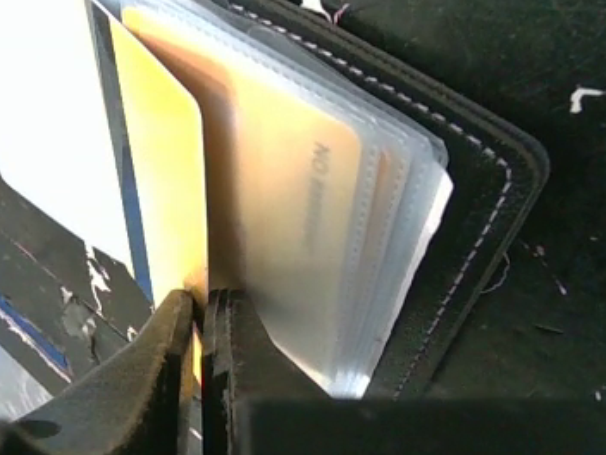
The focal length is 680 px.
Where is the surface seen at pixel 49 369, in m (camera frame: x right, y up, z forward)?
(-0.129, -0.072, 0.333)

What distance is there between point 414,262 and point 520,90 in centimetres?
3.3

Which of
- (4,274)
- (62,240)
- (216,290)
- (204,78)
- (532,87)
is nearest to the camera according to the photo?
(532,87)

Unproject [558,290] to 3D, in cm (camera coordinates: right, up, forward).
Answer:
(3.9, -1.0, 10.9)

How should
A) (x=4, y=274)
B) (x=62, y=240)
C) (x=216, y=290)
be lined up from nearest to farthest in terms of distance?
(x=216, y=290), (x=62, y=240), (x=4, y=274)

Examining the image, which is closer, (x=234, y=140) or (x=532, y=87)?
(x=532, y=87)

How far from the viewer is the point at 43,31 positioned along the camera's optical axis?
14.8 cm

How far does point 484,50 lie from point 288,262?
0.184ft

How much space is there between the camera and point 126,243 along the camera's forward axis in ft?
0.577

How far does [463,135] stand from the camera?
10.0cm

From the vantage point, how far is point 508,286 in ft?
0.376

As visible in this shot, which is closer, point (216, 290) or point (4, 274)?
point (216, 290)

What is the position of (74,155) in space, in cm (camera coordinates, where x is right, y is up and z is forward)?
(-5.9, 1.8, 16.9)

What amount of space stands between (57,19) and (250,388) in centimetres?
9.8

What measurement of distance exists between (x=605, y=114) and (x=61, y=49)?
0.368 feet

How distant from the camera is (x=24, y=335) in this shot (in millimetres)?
329

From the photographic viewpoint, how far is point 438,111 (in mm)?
101

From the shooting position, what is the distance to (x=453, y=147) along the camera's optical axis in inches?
3.97

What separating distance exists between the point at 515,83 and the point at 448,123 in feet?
0.035

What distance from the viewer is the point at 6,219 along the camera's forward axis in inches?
10.25

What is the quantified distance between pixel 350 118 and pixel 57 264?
0.583ft

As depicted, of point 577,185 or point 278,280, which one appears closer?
point 577,185

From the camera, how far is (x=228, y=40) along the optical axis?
11.3 centimetres
